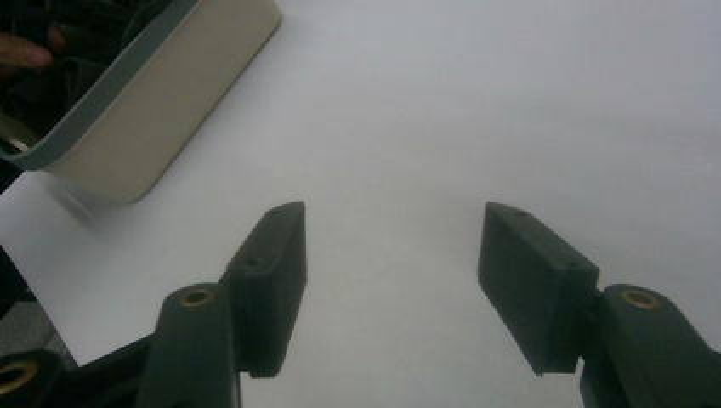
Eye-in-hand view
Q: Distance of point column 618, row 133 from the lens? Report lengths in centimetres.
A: 20.5 centimetres
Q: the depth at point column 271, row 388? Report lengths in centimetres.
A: 20.8 centimetres
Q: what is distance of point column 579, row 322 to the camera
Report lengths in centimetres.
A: 7.1 centimetres
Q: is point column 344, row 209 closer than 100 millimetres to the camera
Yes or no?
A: no
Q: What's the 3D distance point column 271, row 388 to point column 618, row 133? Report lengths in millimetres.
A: 242 millimetres
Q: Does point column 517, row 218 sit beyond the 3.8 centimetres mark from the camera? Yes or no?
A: yes
